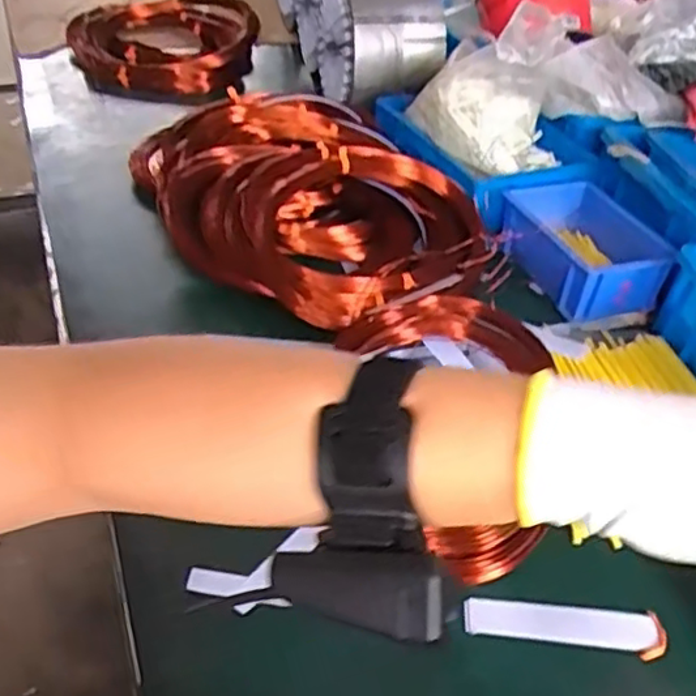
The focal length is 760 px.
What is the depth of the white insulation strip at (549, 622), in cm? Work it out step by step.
Opposite edges: (463, 614), (659, 635)
Physical size ≈ 11.4 cm
Apparent size = √((659 - 463)² + (635 - 614)²) = 197 px
Distance from the camera = focal length × physical size / apparent size = 760 × 11.4 / 197 = 44.0 cm
